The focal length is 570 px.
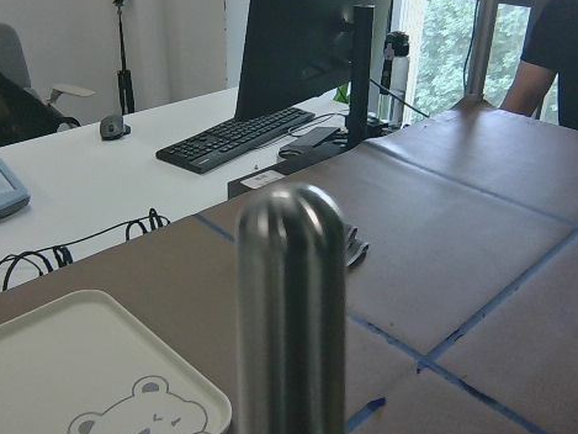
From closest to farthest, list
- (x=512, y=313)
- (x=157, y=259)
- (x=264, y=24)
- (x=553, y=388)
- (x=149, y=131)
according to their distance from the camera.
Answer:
(x=553, y=388)
(x=512, y=313)
(x=157, y=259)
(x=264, y=24)
(x=149, y=131)

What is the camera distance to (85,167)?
3.984ft

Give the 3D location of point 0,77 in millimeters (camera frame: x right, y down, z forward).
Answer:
(-1005, -487, 1918)

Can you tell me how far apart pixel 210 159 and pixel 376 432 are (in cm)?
81.6

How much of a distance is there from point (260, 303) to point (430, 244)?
0.725m

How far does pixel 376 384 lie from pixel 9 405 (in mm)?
349

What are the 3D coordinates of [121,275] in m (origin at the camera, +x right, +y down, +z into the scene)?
(-0.210, 0.073, 0.710)

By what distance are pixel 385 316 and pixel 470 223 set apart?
265 millimetres

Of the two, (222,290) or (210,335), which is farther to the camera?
(222,290)

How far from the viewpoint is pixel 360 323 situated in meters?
0.654

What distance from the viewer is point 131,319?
0.628 meters

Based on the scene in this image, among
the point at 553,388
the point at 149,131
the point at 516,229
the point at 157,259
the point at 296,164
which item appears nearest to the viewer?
the point at 553,388

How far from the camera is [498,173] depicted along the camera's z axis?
1.011 m

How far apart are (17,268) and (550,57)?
1.240 m

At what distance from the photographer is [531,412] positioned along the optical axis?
553mm

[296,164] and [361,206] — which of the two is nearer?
[361,206]

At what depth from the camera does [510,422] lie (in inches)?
21.35

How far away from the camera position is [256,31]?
1001 millimetres

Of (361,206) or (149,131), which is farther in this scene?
(149,131)

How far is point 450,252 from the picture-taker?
30.97 inches

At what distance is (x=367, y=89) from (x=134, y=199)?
53.8 centimetres

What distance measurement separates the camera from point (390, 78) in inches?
55.10

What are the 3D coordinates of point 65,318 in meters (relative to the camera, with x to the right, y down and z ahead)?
(-0.250, 0.114, 0.634)
